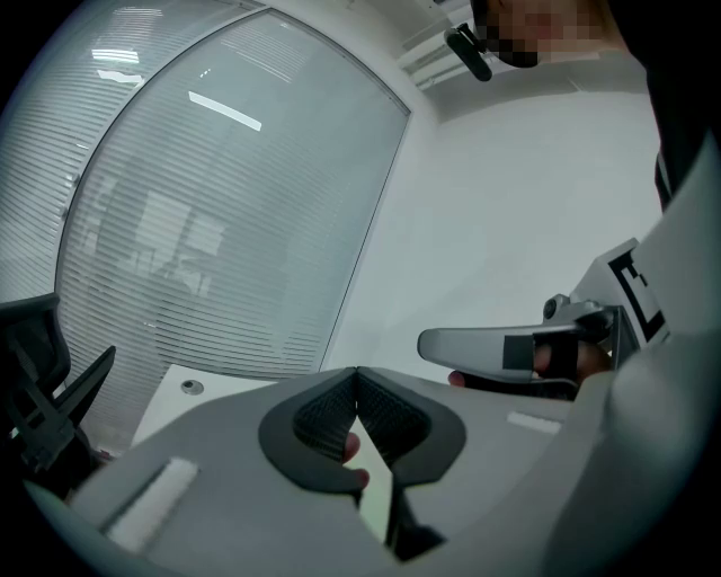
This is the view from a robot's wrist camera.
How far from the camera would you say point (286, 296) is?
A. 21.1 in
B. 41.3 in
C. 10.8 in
A. 21.1 in
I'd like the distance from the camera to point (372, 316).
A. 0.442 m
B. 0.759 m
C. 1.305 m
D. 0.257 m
B. 0.759 m
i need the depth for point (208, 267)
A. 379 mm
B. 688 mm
A. 379 mm
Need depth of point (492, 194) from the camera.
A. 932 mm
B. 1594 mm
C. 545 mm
C. 545 mm
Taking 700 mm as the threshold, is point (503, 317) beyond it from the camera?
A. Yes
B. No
B. No
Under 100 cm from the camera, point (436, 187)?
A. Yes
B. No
A. Yes
